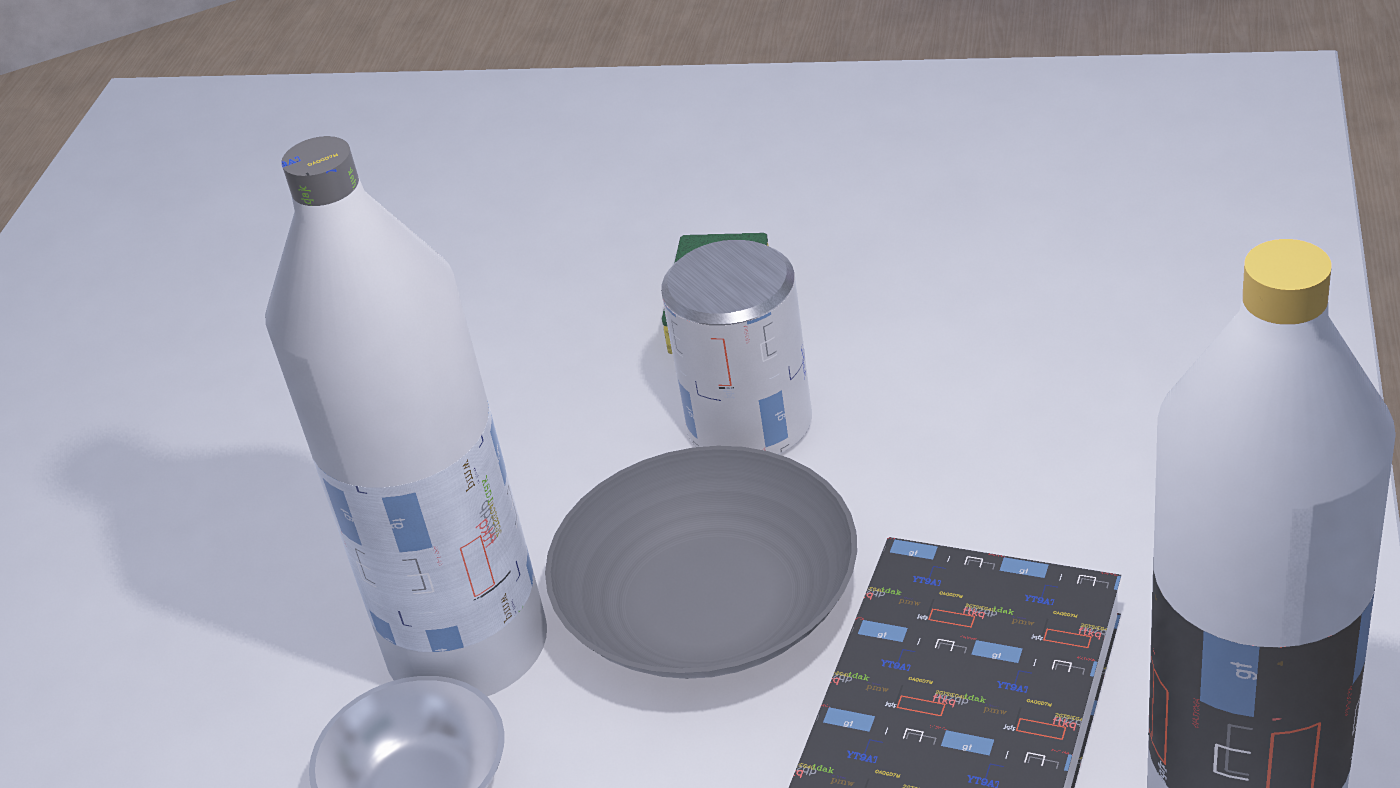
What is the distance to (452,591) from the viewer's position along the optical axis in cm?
95.7

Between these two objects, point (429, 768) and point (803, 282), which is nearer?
point (429, 768)

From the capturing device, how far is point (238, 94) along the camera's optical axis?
1.510 m

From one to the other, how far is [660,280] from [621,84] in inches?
9.72

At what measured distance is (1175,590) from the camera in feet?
2.563

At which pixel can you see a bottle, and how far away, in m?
(401, 431), 0.888 m

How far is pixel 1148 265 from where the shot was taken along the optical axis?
3.952 feet

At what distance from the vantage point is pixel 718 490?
1.075 metres

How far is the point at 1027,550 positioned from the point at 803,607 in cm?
12.6

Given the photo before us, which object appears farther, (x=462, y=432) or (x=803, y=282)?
(x=803, y=282)

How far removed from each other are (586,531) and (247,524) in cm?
21.7

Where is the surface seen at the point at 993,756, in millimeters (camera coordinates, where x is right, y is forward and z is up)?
(136, 901, -167)

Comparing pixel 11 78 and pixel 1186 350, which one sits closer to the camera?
pixel 1186 350

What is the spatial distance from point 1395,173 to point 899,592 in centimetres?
162.4

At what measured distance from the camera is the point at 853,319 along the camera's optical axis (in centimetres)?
120.2

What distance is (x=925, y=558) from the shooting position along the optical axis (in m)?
1.001

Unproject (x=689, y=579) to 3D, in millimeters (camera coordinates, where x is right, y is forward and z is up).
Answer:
(-6, 1047, -100)

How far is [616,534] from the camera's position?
41.82 inches
